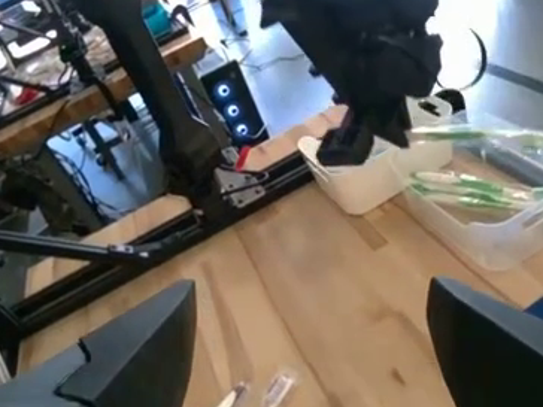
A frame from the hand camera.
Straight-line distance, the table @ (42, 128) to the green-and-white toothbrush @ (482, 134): 1394 millimeters.
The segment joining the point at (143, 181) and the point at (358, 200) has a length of 2122 millimeters.
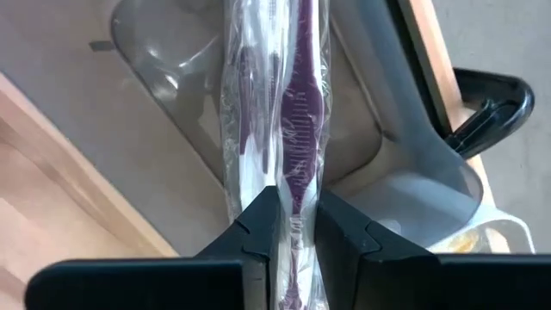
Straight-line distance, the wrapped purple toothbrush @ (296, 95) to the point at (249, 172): 78 millimeters.
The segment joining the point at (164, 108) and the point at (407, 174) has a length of 171 millimeters.
